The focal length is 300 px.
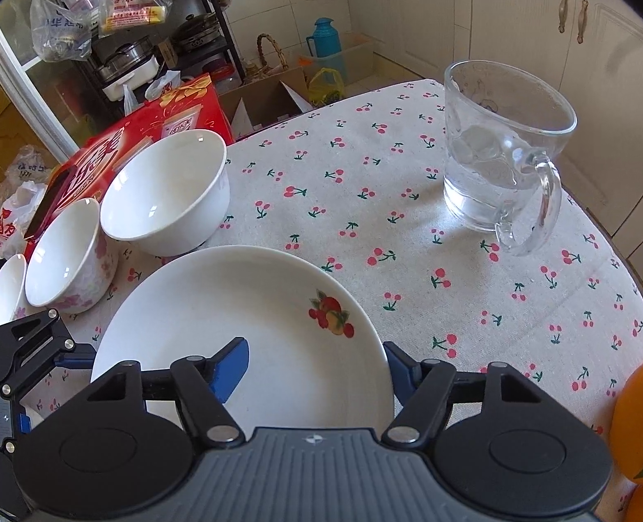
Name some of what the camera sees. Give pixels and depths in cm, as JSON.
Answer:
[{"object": "bowls", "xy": [167, 190], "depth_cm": 23.9}, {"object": "red box", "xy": [131, 147], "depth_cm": 39.7}]

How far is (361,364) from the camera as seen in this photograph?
0.406 feet

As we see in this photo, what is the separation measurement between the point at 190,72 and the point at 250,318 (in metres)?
1.418

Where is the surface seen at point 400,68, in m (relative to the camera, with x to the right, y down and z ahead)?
(0.379, -0.917, 1.209)

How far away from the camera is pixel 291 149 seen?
0.862 feet

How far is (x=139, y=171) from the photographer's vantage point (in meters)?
0.219

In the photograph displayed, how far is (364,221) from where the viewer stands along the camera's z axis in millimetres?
210

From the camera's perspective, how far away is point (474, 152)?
0.481ft

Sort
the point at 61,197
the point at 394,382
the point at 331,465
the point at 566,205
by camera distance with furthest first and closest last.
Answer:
the point at 61,197, the point at 566,205, the point at 394,382, the point at 331,465

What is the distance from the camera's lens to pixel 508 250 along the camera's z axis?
16.2 centimetres

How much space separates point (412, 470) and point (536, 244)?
0.450ft

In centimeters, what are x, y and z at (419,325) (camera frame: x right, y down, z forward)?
(5.7, 3.7, 16.8)

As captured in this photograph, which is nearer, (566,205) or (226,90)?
(566,205)

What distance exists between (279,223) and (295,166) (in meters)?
0.059

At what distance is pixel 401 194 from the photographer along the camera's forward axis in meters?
0.218

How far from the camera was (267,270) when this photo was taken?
15.5 cm

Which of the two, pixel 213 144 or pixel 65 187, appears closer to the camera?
pixel 213 144

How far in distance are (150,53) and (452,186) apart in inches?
48.65
